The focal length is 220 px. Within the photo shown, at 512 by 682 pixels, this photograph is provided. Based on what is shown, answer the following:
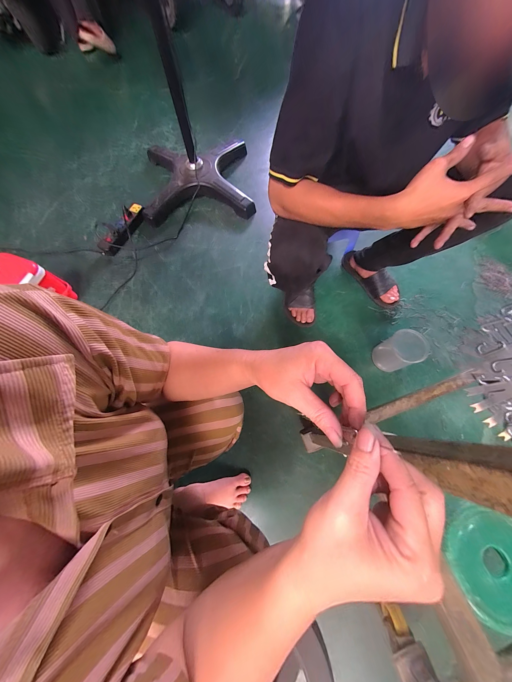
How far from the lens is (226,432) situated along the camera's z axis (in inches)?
14.78

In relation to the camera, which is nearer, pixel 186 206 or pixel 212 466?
pixel 212 466

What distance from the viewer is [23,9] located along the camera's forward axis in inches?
46.83

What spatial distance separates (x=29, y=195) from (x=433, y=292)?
180.9 centimetres

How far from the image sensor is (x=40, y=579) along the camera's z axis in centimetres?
14.4

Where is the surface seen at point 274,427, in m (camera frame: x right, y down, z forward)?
(0.056, 0.269, 0.680)

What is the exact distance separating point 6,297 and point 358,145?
56.2 centimetres

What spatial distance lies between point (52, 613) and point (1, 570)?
0.04 meters

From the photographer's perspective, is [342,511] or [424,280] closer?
[342,511]

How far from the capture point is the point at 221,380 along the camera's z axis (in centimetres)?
27.6

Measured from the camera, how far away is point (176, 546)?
0.33 meters

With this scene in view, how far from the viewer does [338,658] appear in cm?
52.5

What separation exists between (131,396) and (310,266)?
35.6cm

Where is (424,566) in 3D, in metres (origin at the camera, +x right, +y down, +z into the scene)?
(0.091, 0.122, 0.118)

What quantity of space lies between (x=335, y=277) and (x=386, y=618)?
0.96 meters

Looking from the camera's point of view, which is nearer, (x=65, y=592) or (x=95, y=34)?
(x=65, y=592)

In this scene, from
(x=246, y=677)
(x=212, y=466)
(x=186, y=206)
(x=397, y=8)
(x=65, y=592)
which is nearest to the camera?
(x=65, y=592)

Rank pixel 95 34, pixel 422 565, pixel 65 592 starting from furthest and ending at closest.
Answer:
pixel 95 34
pixel 65 592
pixel 422 565

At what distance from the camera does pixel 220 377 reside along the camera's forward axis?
27.2 centimetres

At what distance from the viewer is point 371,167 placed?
1.547 feet

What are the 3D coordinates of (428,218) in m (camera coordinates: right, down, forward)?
(0.271, -0.193, 0.342)

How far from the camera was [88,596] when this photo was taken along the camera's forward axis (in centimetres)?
16.1

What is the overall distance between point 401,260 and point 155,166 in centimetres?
119.9
